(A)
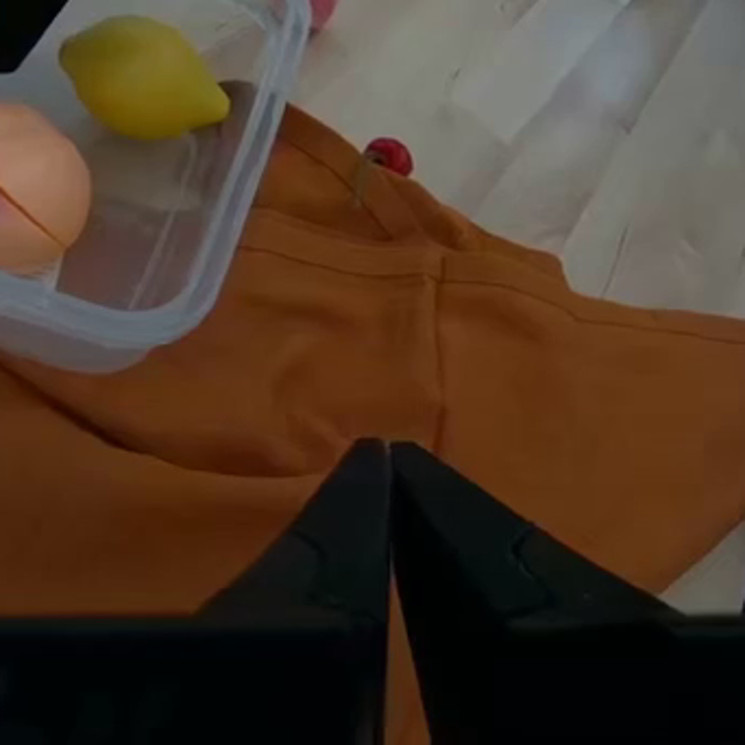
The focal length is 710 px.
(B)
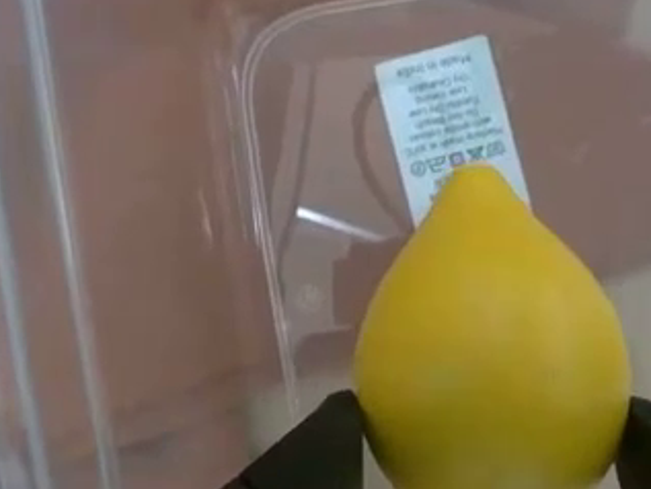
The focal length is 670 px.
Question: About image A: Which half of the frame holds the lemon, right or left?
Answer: left

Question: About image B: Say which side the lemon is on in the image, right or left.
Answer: right

